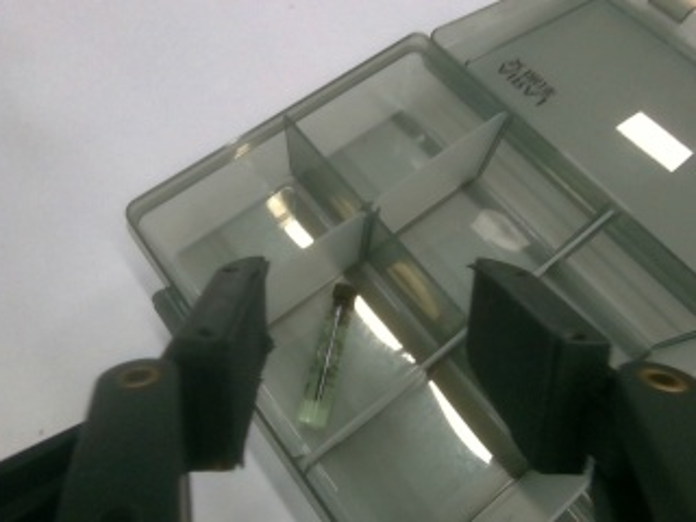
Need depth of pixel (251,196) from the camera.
Roughly 19.1 centimeters from the viewpoint.

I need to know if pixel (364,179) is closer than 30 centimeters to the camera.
Yes.

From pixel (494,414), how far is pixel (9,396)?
That's roughly 17.4 centimeters.

